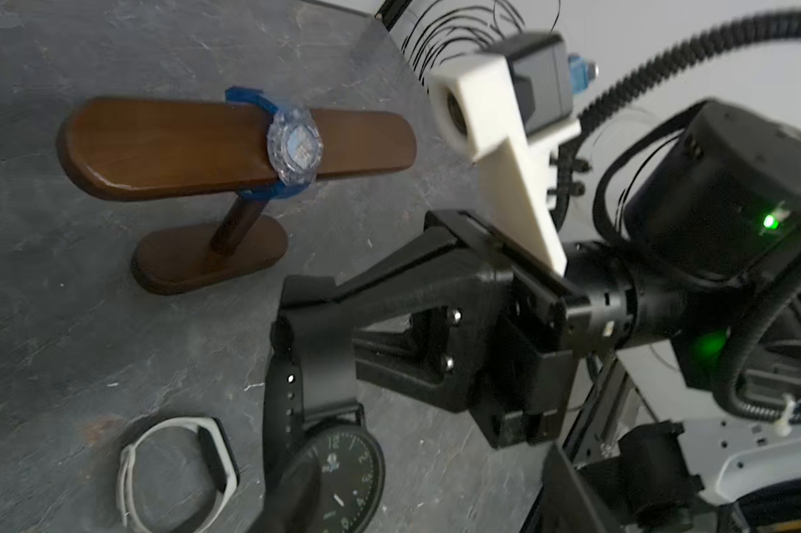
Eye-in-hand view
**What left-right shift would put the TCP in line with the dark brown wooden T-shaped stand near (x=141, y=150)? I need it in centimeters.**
left 13.9

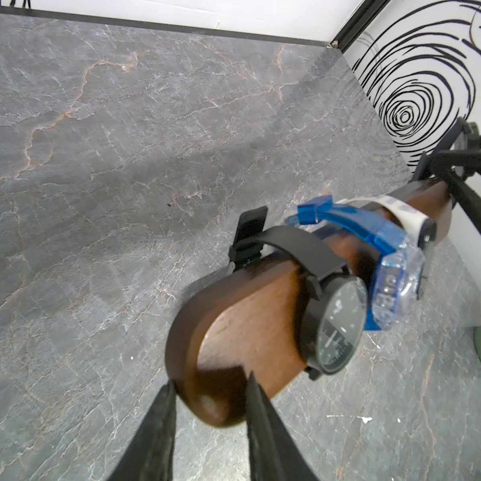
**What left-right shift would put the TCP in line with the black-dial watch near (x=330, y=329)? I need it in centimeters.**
right 4.8

